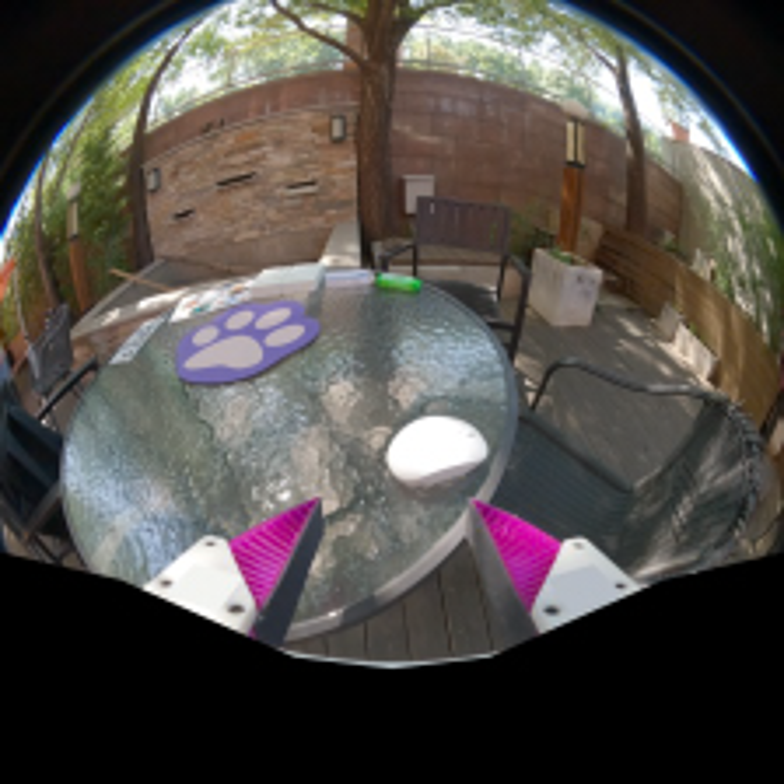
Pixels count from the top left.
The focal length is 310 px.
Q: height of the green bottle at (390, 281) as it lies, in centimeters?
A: 2.5
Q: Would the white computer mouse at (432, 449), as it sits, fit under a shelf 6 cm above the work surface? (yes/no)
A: Yes
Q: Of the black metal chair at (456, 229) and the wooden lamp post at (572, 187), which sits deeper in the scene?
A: wooden lamp post
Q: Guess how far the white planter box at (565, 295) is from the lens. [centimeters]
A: 192.9
